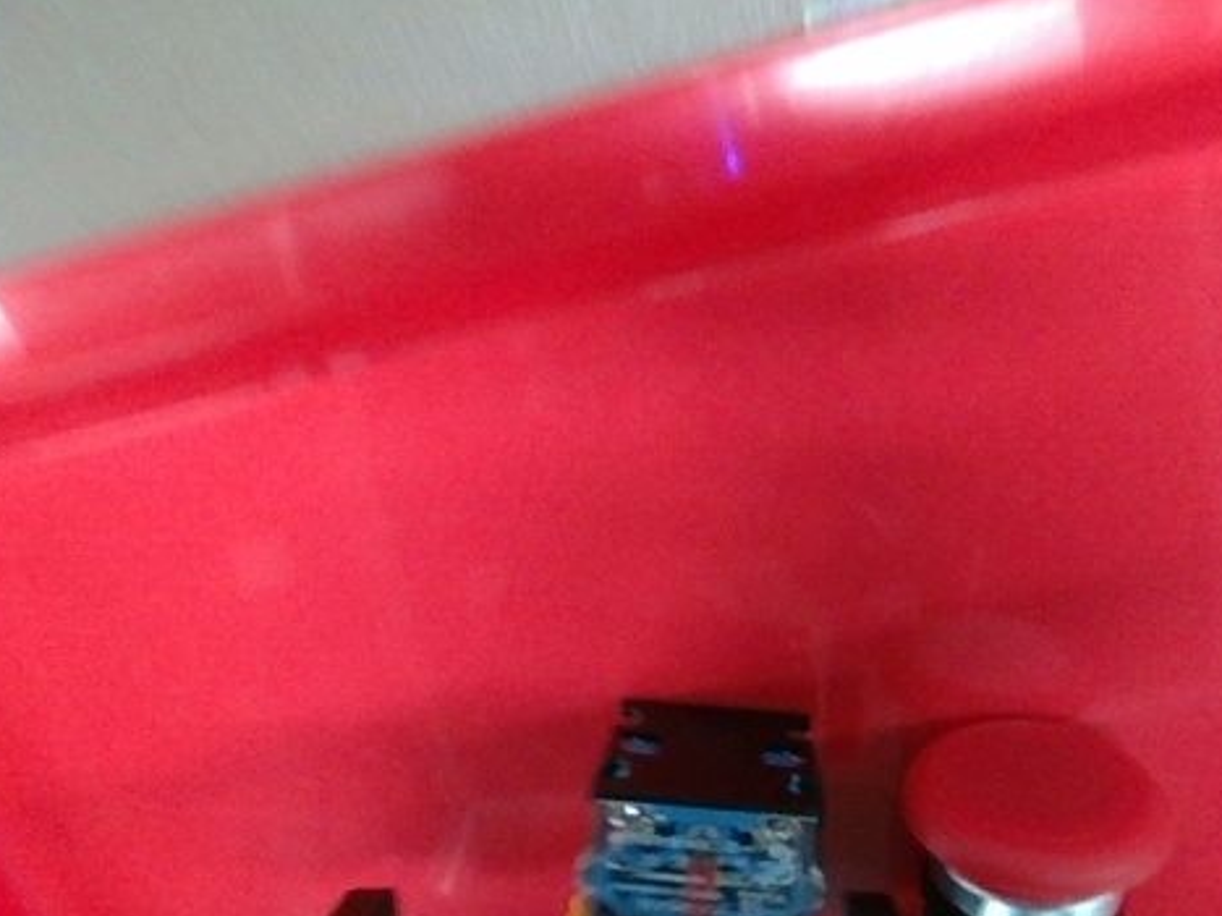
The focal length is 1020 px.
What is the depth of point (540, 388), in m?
0.154
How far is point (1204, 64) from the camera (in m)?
0.127
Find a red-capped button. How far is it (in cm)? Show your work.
Position in the image: (1037, 812)
Edges: (906, 812), (1165, 812)
Apparent size = 1165 - 906 = 259 px
Physical size ~ 4.0 cm
Distance from the camera = focal length * physical size / apparent size = 1020 * 4.0 / 259 = 15.8 cm
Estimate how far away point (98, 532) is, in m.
0.169
